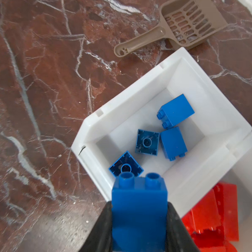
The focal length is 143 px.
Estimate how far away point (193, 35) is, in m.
0.268
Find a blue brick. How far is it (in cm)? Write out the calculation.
Position in the image: (139, 202)
Opposite edges: (112, 212), (167, 212)
Span in pixels = 167 − 112 = 55 px
True span ≈ 3.1 cm
Distance = focal length × true span ÷ span in pixels = 143 × 3.1 ÷ 55 = 8.1 cm
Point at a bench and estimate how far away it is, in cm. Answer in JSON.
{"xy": [5, 109], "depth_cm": 22.6}
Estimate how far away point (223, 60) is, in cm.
26.2
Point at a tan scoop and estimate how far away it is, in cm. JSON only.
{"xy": [180, 23], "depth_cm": 27.2}
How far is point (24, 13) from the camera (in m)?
0.259
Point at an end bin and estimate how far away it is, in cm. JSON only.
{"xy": [90, 131], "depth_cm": 16.0}
